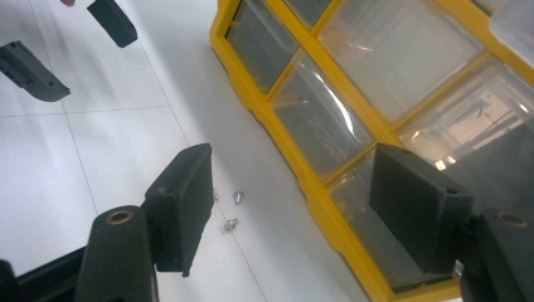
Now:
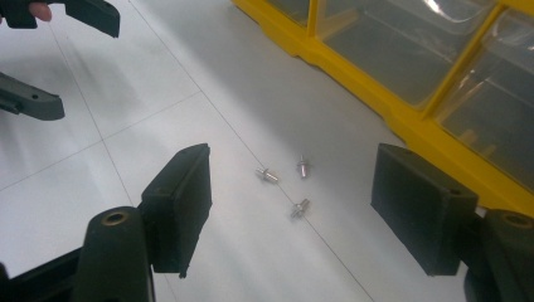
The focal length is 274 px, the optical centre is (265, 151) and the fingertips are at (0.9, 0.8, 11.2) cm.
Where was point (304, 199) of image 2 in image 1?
[234, 218]
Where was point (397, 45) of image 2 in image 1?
[320, 135]
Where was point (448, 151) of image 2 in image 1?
[330, 212]
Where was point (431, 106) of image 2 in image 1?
[328, 181]
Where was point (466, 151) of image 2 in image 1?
[339, 214]
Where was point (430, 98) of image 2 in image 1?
[329, 176]
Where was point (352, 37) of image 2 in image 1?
[291, 114]
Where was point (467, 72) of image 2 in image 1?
[351, 169]
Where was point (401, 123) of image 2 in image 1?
[308, 185]
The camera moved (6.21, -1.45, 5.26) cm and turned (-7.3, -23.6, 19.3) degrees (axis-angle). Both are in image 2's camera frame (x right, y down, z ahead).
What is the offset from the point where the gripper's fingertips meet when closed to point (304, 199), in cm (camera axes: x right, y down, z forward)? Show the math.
In image 1: (234, 218)
Lens distortion: small
Corrected for the turn = (234, 218) rotated by (7.3, 23.6, -19.3) degrees = (366, 172)
Disparity in x = 366 − 304 = 62 px
Pixels from centre = 366 − 265 = 101 px
Depth = (focal length × move right − pixels from centre × move ahead) / disparity = (274 × 6.21 − 101 × 5.26) / 62 = (1701.54 − 531.26) / 62 = 1170.28 / 62 = 18.9 cm
Right of the camera = (x − centre x) × depth / focal length = (304 − 265) × 18.9 / 274 = 2.7 cm
Down from the camera = (y − centre y) × depth / focal length = (199 − 151) × 18.9 / 274 = 3.3 cm
Offset = (right, down, depth) − fingertips = (2.7, 3.3, 18.9) − (0.9, 0.8, 11.2) = (1.8, 2.5, 7.7) cm
Between the fingers? no
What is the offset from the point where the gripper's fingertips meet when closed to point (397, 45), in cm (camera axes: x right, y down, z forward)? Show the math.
In image 1: (320, 135)
Lens distortion: small
Corrected for the turn = (320, 135) rotated by (7.3, 23.6, -19.3) degrees = (439, 50)
Disparity in x = 439 − 397 = 42 px
Pixels from centre = 439 − 265 = 174 px
Depth = (focal length × move right − pixels from centre × move ahead) / disparity = (274 × 6.21 − 174 × 5.26) / 42 = (1701.54 − 915.24) / 42 = 786.3 / 42 = 18.7 cm
Right of the camera = (x − centre x) × depth / focal length = (397 − 265) × 18.7 / 274 = 9.0 cm
Down from the camera = (y − centre y) × depth / focal length = (45 − 151) × 18.7 / 274 = -7.2 cm
Offset = (right, down, depth) − fingertips = (9.0, -7.2, 18.7) − (0.9, 0.8, 11.2) = (8.1, -8.0, 7.5) cm
Between the fingers? no
